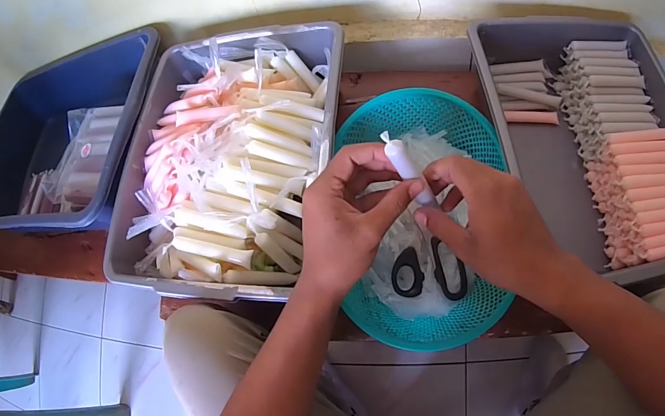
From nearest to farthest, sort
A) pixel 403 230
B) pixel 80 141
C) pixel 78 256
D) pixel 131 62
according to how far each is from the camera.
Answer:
pixel 403 230
pixel 80 141
pixel 78 256
pixel 131 62

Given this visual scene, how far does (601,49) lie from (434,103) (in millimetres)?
307

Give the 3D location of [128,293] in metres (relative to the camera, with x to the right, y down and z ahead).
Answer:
(-0.542, 0.216, 0.916)

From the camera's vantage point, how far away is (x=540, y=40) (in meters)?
0.499

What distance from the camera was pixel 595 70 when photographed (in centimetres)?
46.6

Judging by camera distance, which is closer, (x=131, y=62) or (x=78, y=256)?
(x=78, y=256)

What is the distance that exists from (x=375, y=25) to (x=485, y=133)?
28.3 cm

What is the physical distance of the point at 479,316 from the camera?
0.396 metres

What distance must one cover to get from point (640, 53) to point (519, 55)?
20.9cm

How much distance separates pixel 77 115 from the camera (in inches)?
23.21

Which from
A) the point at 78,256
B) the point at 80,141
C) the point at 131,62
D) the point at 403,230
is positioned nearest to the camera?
the point at 403,230

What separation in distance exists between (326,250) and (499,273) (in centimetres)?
14.3

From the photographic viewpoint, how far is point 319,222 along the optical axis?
0.326 m

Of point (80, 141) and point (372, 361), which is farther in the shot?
point (372, 361)

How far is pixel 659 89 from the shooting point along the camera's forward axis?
415mm

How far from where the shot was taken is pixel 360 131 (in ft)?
1.626

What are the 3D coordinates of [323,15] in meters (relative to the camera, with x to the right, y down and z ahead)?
(-0.023, -0.328, 0.616)

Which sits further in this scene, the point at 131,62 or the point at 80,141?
the point at 131,62

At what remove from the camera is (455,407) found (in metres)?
0.682

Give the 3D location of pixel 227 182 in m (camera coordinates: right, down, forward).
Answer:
(-0.131, -0.032, 0.479)

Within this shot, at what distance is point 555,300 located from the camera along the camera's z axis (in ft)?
0.885

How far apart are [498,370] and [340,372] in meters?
0.322

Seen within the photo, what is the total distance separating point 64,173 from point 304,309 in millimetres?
501
